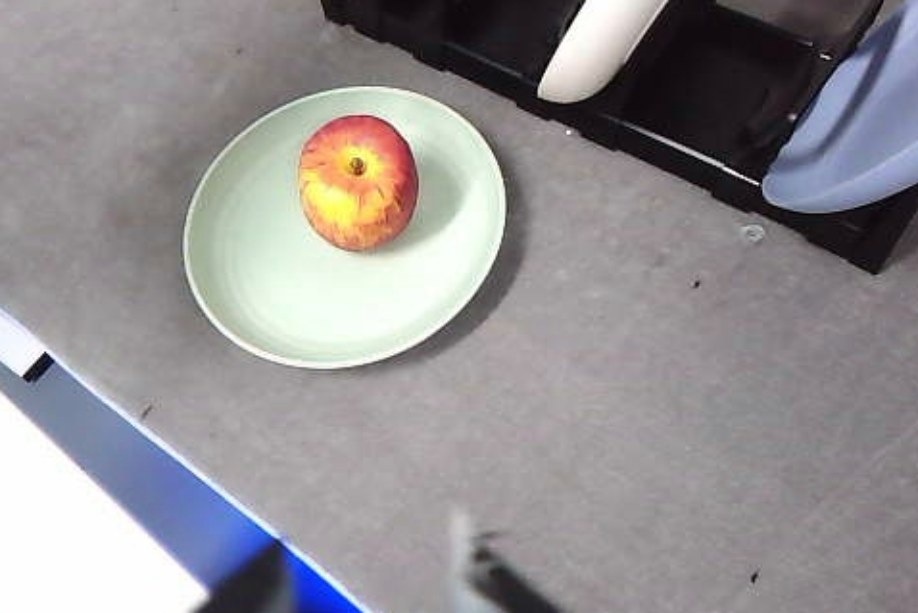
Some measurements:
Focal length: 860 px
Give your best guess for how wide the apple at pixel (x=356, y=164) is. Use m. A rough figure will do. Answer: 0.07
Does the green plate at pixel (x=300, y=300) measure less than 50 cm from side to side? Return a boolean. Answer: True
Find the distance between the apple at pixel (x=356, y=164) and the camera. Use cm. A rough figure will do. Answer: 48
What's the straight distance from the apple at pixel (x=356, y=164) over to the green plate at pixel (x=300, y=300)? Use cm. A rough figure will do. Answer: 9
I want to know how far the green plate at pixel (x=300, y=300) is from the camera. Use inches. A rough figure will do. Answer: 21
